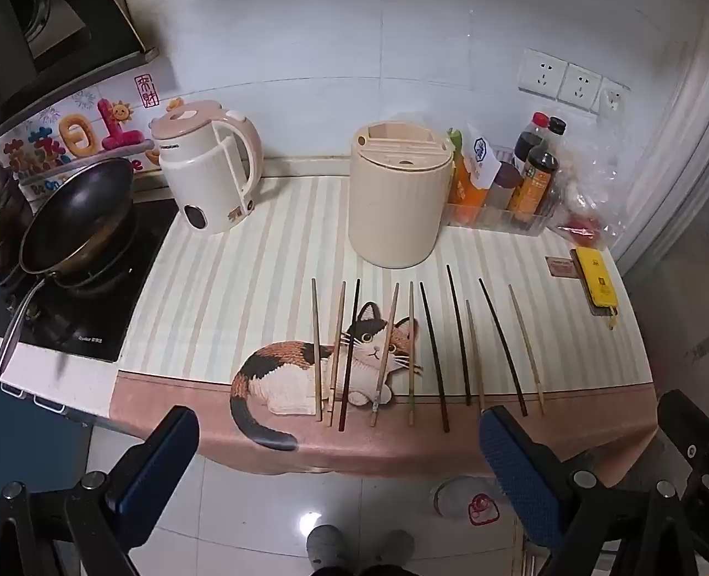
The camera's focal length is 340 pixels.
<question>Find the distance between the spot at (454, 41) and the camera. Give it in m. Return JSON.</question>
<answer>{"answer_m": 0.452}</answer>
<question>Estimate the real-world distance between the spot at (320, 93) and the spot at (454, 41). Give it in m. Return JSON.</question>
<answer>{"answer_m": 0.265}</answer>
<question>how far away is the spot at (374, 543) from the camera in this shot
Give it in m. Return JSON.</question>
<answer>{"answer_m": 0.891}</answer>
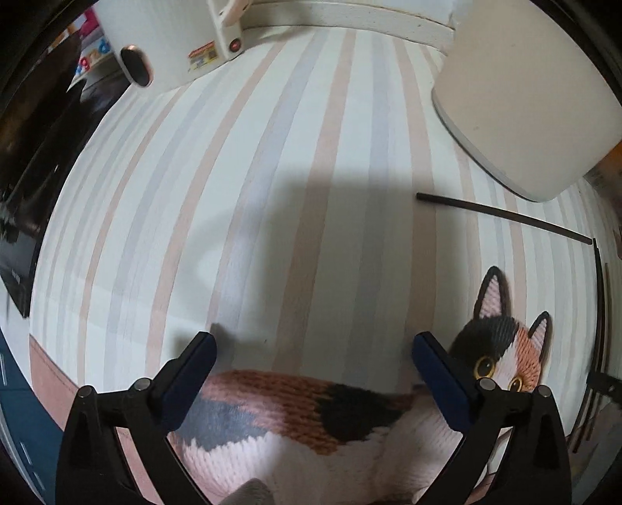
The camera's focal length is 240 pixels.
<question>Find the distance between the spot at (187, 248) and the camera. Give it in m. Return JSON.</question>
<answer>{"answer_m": 0.135}</answer>
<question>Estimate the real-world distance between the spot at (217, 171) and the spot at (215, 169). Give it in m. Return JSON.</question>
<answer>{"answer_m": 0.003}</answer>
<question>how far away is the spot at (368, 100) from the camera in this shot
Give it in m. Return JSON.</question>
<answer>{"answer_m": 0.169}</answer>
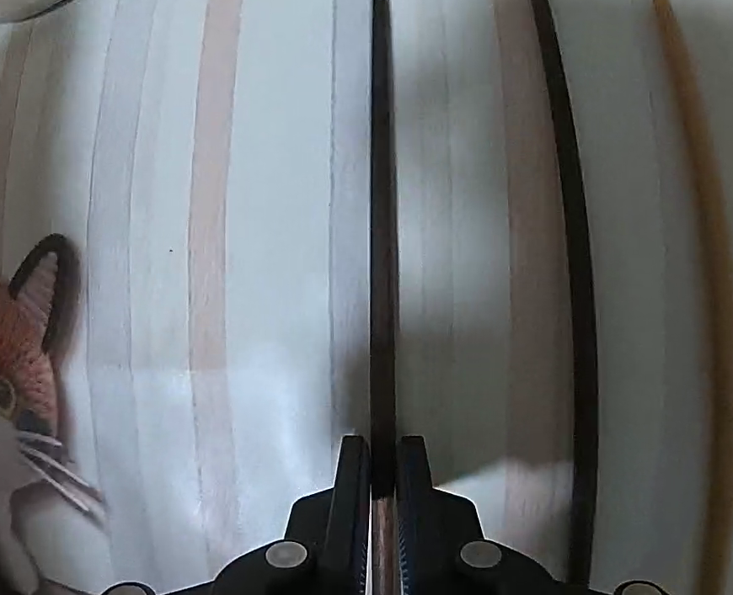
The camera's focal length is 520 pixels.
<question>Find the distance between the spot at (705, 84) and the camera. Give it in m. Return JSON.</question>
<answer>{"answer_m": 0.107}</answer>
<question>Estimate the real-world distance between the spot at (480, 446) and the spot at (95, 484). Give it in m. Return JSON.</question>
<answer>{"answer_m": 0.117}</answer>
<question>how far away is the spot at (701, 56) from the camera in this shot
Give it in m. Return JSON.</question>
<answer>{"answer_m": 0.107}</answer>
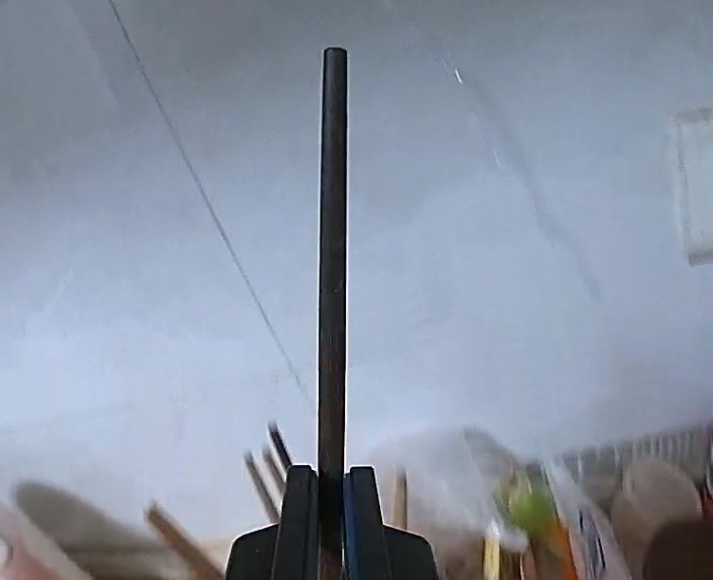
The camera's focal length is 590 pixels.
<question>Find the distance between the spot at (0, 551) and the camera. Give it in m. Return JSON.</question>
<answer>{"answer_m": 0.339}</answer>
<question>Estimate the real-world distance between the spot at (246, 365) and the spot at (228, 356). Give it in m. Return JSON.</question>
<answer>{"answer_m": 0.014}</answer>
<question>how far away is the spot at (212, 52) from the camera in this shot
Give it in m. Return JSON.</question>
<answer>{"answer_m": 0.277}</answer>
